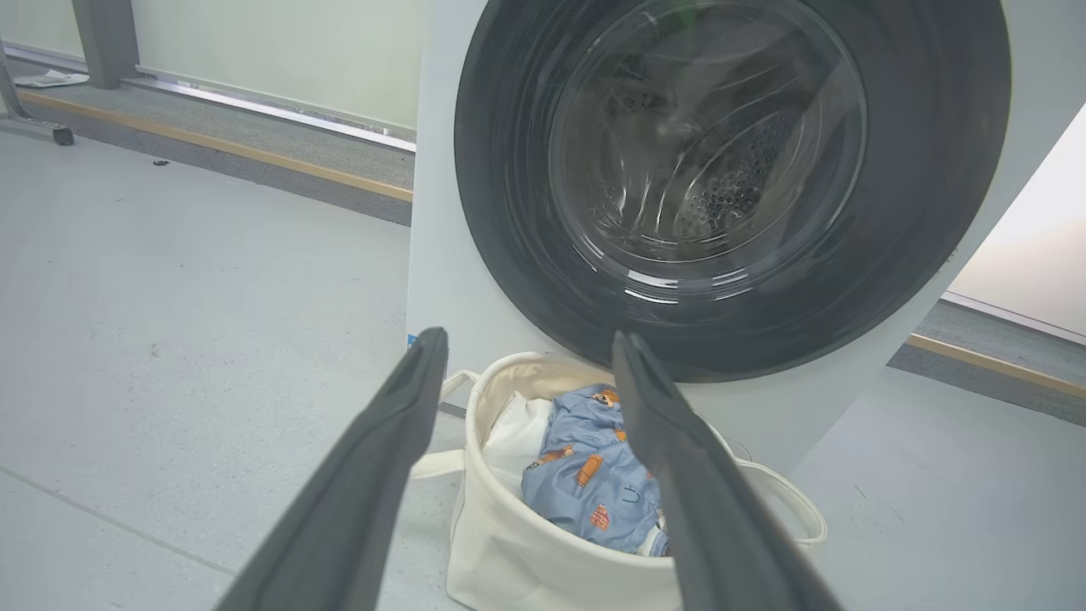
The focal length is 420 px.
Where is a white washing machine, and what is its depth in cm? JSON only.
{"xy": [722, 172], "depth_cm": 43.2}
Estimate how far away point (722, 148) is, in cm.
42.1
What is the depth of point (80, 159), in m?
1.07
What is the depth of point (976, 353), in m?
1.03
